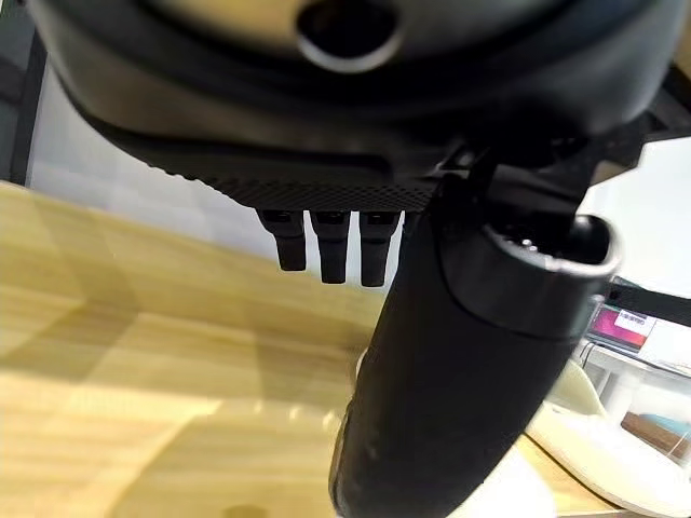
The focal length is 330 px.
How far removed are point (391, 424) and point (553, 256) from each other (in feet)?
0.15

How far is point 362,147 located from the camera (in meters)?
0.05

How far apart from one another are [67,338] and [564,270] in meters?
0.28

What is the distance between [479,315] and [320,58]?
0.147 ft

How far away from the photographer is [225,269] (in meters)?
0.30

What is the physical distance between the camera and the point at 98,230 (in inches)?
10.32

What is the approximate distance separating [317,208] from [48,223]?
0.907ft

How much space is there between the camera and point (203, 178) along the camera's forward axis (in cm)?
6.3

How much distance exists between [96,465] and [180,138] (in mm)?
147

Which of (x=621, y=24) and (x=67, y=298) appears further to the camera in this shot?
(x=67, y=298)

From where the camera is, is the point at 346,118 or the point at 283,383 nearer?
the point at 346,118

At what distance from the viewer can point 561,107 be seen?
4.5 centimetres

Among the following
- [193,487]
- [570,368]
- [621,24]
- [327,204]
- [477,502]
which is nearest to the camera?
[621,24]

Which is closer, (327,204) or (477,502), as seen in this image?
(327,204)

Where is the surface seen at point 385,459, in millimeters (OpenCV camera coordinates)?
(6, 43, 75)

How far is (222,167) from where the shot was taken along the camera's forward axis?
0.06 meters

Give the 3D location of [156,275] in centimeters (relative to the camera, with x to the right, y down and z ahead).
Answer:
(-17.7, 0.3, 28.2)

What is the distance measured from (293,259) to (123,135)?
12.1cm

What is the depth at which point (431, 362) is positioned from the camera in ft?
0.20

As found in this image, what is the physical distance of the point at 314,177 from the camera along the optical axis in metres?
0.06

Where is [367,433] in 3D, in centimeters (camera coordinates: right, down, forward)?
(0.1, 3.8, 7.7)

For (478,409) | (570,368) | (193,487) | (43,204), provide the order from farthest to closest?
(570,368) > (43,204) > (193,487) > (478,409)

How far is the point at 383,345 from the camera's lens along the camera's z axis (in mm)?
70
